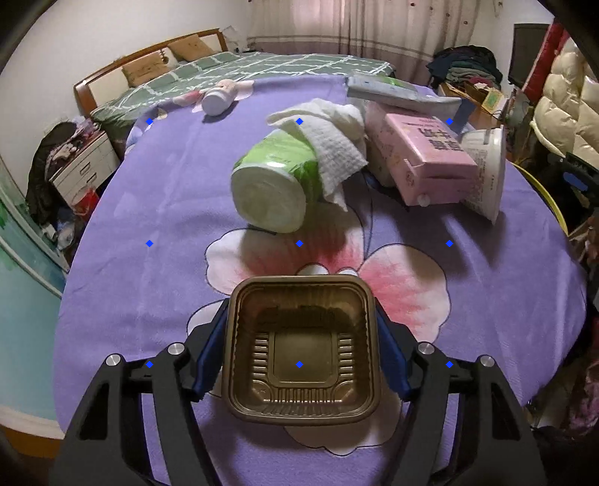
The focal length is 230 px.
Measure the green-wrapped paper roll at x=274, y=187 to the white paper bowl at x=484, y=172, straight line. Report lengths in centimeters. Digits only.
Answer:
15.8
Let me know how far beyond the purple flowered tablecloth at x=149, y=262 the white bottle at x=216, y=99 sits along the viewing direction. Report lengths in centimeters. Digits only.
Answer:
13.2
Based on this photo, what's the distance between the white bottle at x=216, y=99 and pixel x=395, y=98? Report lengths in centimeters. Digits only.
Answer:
27.1
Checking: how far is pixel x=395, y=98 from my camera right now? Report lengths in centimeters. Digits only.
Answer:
13.8
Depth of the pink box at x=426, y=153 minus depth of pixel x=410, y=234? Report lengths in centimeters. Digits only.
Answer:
-4.5
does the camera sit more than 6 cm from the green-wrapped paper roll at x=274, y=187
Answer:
Yes
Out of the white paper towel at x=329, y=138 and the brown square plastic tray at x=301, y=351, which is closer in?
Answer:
brown square plastic tray
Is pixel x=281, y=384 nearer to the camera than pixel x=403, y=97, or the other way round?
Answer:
pixel x=281, y=384
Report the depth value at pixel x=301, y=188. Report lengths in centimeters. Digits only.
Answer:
12.3
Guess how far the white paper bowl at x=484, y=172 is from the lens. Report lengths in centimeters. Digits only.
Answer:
12.6
